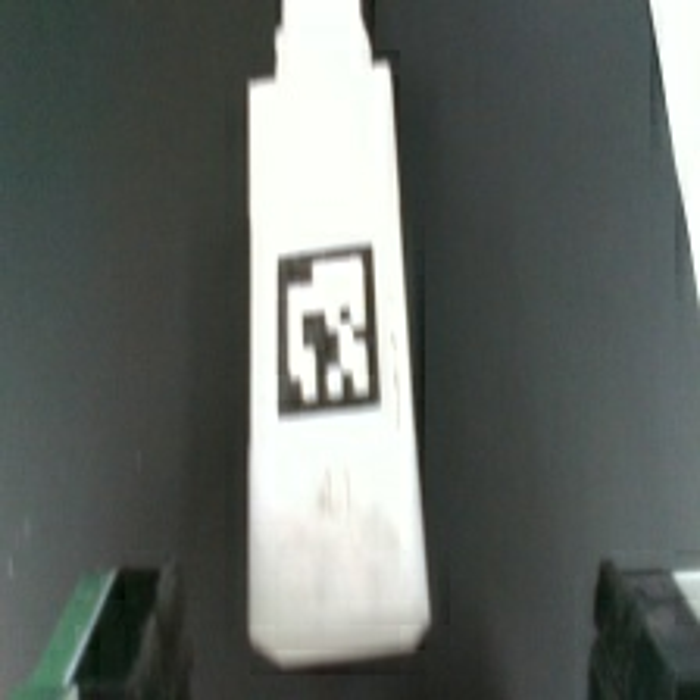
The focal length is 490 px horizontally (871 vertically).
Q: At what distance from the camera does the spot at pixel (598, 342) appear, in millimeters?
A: Approx. 129 mm.
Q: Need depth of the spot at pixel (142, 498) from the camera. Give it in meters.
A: Approx. 0.125 m.
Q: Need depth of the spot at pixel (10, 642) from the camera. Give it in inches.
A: Approx. 4.7 in.
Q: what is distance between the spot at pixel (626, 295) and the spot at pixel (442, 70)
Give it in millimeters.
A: Approx. 62 mm.
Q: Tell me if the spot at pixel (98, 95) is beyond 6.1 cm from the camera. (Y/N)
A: Y.
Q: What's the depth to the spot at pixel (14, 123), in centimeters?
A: Approx. 14.7 cm.
